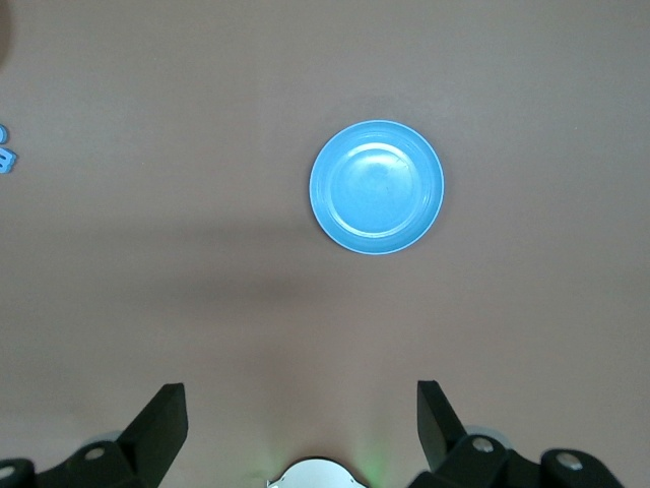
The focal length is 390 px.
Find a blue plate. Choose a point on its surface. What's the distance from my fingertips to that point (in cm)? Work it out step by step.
Where the fingertips would meet: pixel (301, 388), depth ≈ 16.4 cm
Blue plate: pixel (378, 180), depth ≈ 59.3 cm
Ahead = object depth - fingertip depth = 59.3 - 16.4 = 42.9 cm
Right of the fingertips ≈ 8.7 cm
Down from the fingertips ≈ -15.8 cm
Total distance = √(ahead² + right² + down²) = √(42.9² + 8.7² + (-15.8)²) = 46.5 cm
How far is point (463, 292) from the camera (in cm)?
63.0
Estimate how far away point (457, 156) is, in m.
0.58
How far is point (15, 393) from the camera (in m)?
0.70
